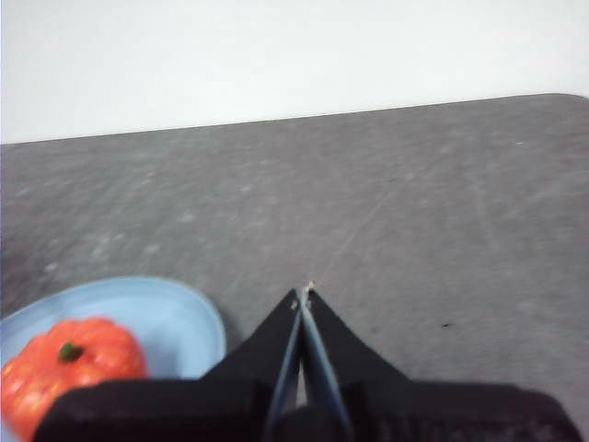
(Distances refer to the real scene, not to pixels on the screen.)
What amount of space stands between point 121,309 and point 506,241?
348 mm

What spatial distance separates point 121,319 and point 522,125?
1.970 feet

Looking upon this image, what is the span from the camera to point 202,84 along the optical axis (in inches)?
29.54

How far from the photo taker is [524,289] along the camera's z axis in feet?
1.095

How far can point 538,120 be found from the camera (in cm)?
64.0

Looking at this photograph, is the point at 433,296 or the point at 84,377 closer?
the point at 84,377

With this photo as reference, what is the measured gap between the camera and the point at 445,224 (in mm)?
421

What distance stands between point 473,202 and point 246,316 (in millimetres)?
277

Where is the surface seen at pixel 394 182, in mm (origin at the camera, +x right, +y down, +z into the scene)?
(114, -45, 509)

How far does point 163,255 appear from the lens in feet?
1.389

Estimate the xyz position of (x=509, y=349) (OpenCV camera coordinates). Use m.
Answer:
(0.142, 0.089, 0.286)

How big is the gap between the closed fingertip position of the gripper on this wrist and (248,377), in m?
0.057

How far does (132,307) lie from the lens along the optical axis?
13.72 inches

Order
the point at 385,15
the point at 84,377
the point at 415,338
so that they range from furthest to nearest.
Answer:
the point at 385,15 → the point at 415,338 → the point at 84,377

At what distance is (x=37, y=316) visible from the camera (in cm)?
33.4

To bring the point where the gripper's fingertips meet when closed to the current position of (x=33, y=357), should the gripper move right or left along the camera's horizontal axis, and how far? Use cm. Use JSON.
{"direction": "left", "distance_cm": 15.7}

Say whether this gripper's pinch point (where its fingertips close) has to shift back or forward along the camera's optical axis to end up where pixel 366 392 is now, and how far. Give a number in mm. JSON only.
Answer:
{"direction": "back", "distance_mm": 75}

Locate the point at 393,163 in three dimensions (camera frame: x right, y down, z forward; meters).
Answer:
(0.123, -0.075, 0.557)

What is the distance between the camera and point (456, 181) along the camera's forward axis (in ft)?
1.628

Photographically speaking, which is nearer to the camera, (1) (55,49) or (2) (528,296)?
(2) (528,296)

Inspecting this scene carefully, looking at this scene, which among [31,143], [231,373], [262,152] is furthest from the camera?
[31,143]

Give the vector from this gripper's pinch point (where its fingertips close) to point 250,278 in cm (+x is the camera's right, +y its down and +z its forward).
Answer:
(-4.6, 2.8, 24.4)

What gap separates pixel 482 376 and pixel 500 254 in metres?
0.138

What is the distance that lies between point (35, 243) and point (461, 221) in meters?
0.463

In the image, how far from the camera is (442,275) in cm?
35.6

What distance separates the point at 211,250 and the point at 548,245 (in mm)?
320

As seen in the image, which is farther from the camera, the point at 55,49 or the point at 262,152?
the point at 55,49
